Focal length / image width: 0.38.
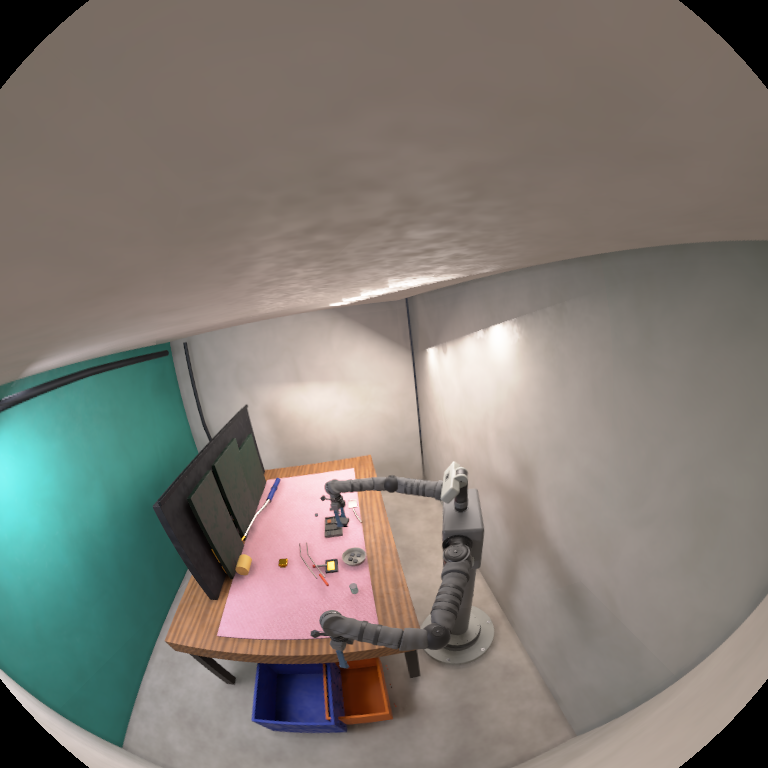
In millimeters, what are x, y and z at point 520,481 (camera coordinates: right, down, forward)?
(746, 533, 1416)

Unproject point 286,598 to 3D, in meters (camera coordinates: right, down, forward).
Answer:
(-0.567, 1.248, 1.311)

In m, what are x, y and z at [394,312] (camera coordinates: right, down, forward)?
(0.117, -0.799, 3.193)

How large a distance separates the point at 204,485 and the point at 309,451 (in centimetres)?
195.2

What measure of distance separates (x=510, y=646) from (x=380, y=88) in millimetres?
2478

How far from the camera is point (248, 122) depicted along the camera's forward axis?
0.336ft

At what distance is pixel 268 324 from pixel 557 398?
9.422 ft

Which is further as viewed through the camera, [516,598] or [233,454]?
[233,454]

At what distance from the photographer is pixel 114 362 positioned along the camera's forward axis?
170.7cm

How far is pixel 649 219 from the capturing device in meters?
0.248

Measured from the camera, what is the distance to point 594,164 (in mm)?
154

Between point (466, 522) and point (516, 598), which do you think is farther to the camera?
point (516, 598)

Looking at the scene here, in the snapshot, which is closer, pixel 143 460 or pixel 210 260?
pixel 210 260

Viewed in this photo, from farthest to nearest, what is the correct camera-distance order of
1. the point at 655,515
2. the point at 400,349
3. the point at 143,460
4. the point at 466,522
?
the point at 400,349 > the point at 143,460 > the point at 466,522 > the point at 655,515

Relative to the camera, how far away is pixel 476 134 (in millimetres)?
142

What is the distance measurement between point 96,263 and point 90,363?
2.406 meters

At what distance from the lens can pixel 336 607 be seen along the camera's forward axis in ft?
4.120

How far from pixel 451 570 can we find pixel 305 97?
1.202m

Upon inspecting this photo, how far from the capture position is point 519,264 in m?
0.827

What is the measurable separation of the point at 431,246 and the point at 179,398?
3552 mm

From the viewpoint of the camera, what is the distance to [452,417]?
2.419 m

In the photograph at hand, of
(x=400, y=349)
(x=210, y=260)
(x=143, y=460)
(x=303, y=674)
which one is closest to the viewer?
(x=210, y=260)

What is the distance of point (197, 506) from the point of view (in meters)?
1.319
